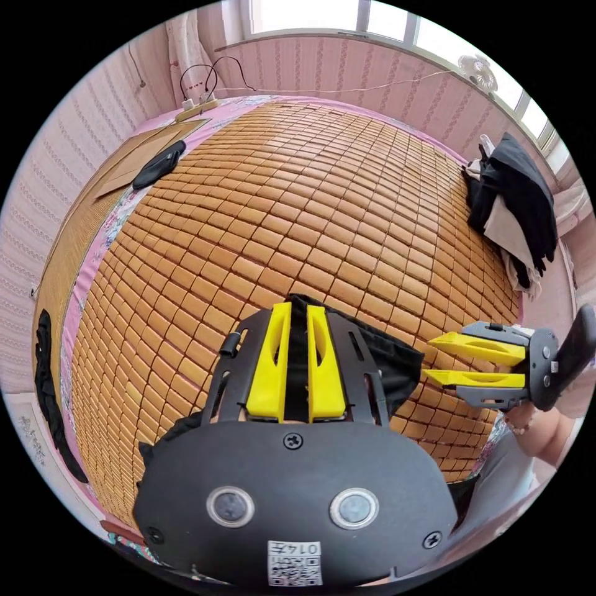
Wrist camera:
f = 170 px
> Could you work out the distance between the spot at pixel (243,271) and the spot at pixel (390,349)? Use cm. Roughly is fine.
20 cm
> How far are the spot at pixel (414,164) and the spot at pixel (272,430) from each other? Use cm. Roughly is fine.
48 cm
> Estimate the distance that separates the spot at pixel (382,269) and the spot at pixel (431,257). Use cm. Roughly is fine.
9 cm
